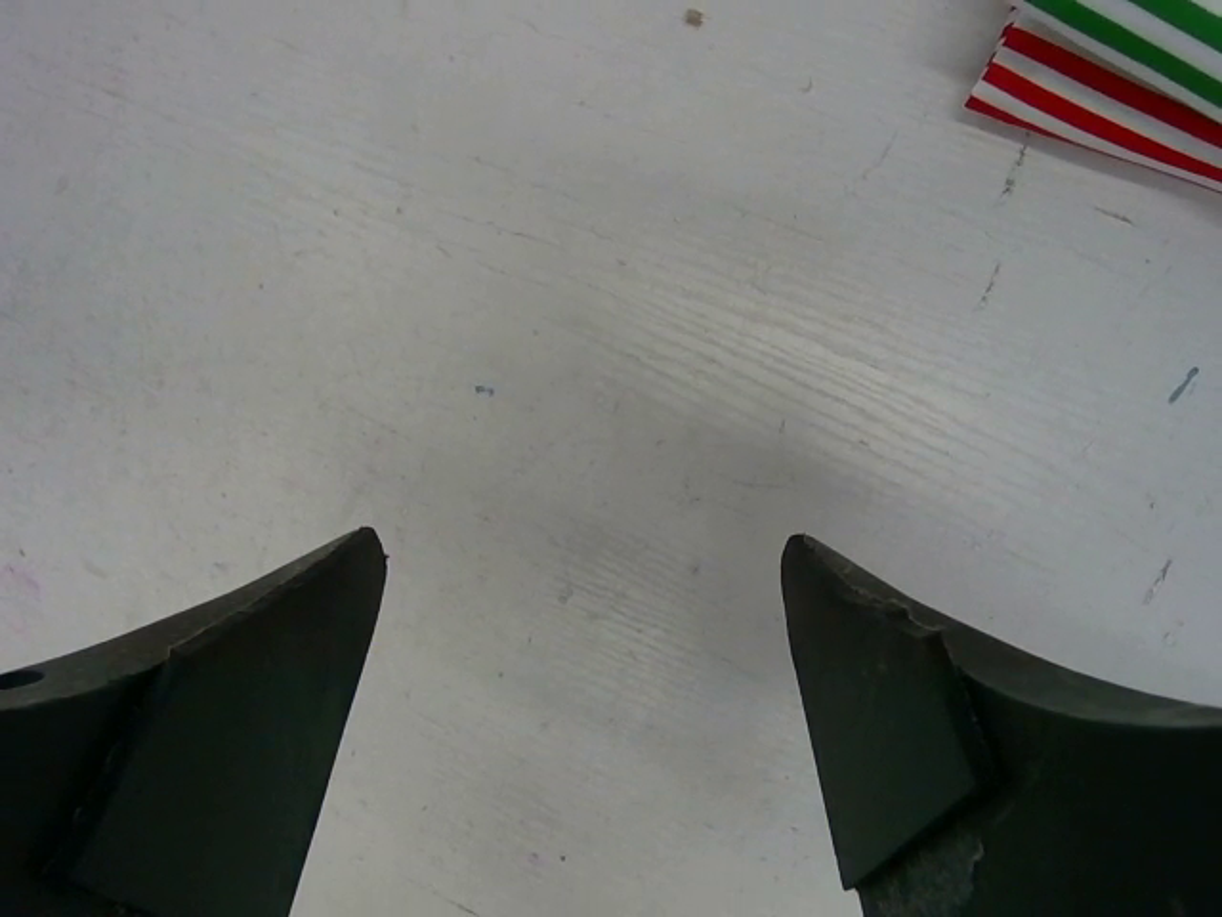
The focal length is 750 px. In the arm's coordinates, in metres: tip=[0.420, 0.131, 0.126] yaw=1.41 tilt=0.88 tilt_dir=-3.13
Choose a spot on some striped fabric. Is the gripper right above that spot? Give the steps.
Striped fabric: pixel (1045, 86)
Where the gripper would land: (657, 512)
Offset right in the image ≈ 0.112 m
Offset up in the image ≈ 0.123 m
Image right, in the arm's axes = (cos(yaw), sin(yaw)) = (cos(1.41), sin(1.41)) = (0.160, 0.987)
Image up, in the arm's axes = (-sin(yaw), cos(yaw)) = (-0.987, 0.160)
Move = offset right * image right + offset up * image up = 0.112 * (0.160, 0.987) + 0.123 * (-0.987, 0.160) = (-0.103, 0.130) m
New position = tip + move = (0.420, 0.131) + (-0.103, 0.130) = (0.317, 0.261) m
Length of the move = sqrt((-0.103)^2 + 0.130^2) = 0.166 m
Lined up (within 0.02 m)? 0.166 >= 0.02, so no
